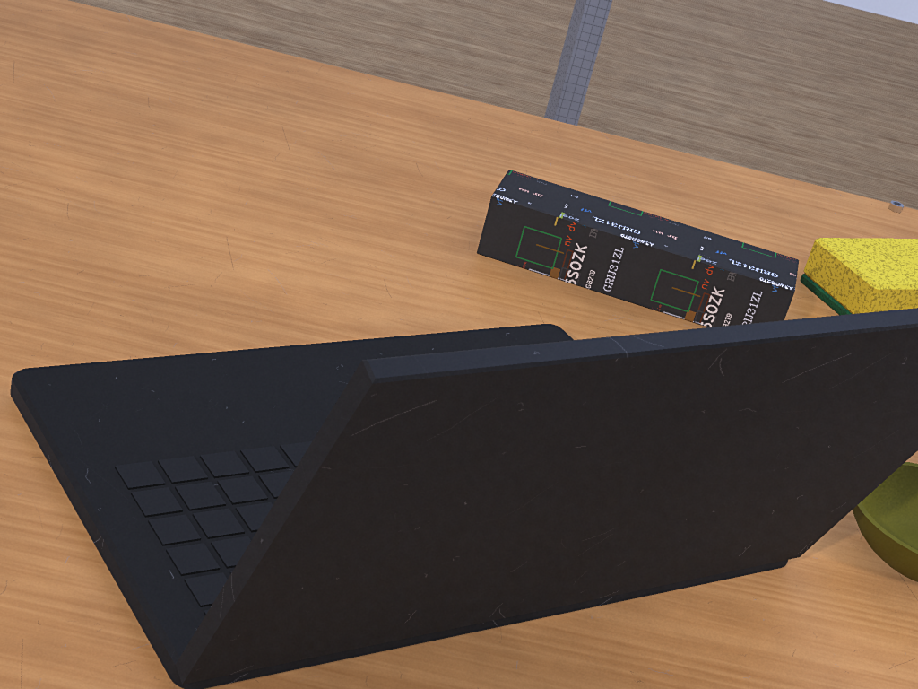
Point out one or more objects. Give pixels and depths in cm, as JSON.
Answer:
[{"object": "box", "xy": [635, 255], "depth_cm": 92.4}]

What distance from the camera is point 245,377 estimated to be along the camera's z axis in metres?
0.74

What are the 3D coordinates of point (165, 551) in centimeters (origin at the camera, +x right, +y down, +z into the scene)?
(-11.4, 8.0, 61.7)

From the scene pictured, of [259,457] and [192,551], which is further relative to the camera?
[259,457]

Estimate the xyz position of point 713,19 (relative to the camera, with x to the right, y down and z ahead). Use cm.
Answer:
(76.1, -97.3, 476.4)

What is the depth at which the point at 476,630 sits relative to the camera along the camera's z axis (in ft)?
2.08

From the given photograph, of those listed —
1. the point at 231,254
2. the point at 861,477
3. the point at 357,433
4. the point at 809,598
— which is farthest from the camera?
the point at 231,254

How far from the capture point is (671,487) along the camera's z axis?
587 mm

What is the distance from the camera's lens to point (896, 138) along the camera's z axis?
4146 mm

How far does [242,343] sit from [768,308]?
0.31 meters

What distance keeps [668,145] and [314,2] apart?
999 mm

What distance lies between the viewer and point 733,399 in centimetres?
54.0

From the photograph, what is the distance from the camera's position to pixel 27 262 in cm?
81.5

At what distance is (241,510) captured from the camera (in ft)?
2.13

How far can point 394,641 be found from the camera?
611mm

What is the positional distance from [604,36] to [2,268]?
3.69 meters

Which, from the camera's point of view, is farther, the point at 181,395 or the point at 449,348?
the point at 449,348

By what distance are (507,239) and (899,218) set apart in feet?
1.23
